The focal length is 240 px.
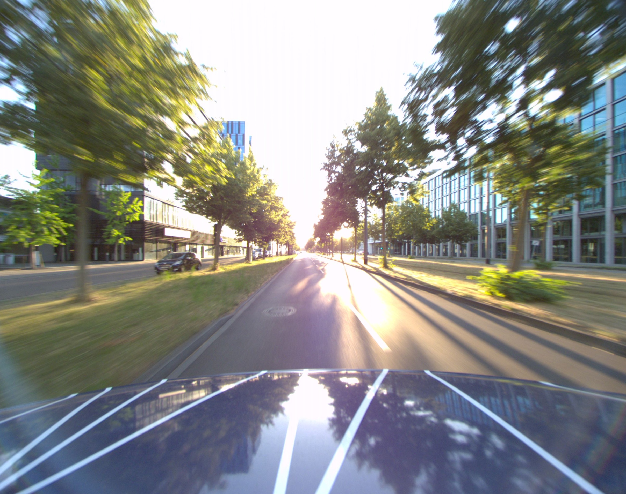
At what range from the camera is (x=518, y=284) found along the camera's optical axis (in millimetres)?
6346

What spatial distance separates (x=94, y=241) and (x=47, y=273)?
22132 mm

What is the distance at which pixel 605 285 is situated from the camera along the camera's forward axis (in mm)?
10144

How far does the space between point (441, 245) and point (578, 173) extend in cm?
6028

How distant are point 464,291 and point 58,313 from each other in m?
11.9

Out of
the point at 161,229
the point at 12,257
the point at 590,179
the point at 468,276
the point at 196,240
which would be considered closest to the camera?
the point at 468,276

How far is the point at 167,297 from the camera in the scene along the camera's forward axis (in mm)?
7693

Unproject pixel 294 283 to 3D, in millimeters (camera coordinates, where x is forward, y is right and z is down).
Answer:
(11480, -939, 1810)

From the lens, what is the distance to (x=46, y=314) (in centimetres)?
560

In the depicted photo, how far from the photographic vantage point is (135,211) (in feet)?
91.1

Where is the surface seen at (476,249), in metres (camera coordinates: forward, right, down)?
(58.74, 39.86, 0.64)

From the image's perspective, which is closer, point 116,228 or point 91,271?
point 91,271

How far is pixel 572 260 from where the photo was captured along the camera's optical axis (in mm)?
36338

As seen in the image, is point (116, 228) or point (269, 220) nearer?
point (269, 220)

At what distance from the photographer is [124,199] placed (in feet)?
77.9

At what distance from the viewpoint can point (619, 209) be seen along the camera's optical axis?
103ft

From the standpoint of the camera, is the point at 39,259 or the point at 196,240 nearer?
the point at 39,259

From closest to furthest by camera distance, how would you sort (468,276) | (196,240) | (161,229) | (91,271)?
(468,276), (91,271), (161,229), (196,240)

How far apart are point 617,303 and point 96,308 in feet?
47.1

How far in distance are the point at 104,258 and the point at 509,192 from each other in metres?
43.9

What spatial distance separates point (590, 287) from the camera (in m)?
9.48

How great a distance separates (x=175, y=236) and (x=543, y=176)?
38.0 metres

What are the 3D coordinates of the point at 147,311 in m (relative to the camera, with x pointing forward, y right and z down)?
(5.80, -4.19, 1.62)
